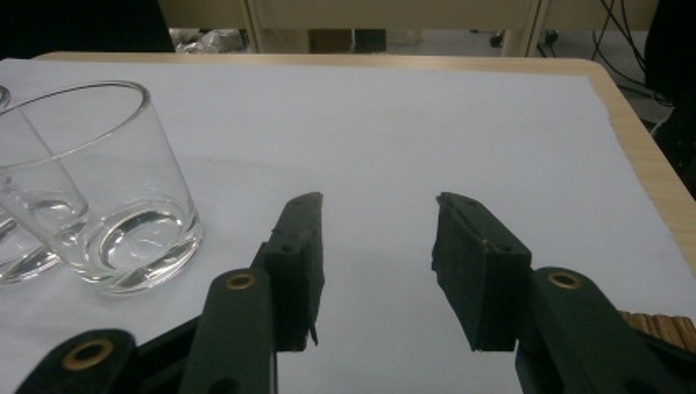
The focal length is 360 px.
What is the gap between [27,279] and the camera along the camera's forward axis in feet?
0.64

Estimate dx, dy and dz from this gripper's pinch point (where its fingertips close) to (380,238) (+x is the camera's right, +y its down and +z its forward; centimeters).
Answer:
(0.9, 1.6, 8.5)

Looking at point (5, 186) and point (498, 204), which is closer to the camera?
point (5, 186)

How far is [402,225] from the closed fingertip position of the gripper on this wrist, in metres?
0.09

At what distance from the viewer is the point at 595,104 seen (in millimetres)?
284

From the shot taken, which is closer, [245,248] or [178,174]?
[178,174]

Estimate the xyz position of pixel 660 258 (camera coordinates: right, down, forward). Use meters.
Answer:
(0.155, 0.030, 0.175)

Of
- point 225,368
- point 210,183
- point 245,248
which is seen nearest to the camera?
point 225,368

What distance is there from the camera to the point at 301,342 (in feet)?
0.27

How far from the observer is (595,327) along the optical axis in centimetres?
5.6

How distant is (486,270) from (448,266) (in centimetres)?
2.1

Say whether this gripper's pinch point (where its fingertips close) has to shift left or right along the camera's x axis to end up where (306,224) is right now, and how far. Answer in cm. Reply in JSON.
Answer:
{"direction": "left", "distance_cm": 1.9}

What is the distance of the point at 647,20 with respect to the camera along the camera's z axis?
4.023 feet

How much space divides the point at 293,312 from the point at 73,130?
0.17 metres

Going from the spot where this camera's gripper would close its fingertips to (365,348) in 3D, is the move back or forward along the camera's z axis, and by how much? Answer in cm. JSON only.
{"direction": "forward", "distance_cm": 4.0}

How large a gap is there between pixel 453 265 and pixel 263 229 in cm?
14.3

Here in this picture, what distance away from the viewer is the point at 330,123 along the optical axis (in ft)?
0.96

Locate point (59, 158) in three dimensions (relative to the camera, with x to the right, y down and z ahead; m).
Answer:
(-0.102, -0.014, 0.125)

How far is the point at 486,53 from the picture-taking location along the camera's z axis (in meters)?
2.10

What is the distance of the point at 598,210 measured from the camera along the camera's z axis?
7.93 inches

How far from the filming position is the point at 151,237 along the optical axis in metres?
0.17

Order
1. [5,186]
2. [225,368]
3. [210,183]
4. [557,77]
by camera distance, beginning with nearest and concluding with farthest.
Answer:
[225,368]
[5,186]
[210,183]
[557,77]

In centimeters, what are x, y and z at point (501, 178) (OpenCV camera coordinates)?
(9.8, -1.3, 22.8)

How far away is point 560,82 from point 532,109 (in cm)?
5.6

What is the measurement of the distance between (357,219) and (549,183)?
0.402ft

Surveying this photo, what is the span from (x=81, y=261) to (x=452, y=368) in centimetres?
17.0

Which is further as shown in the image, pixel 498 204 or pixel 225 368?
pixel 498 204
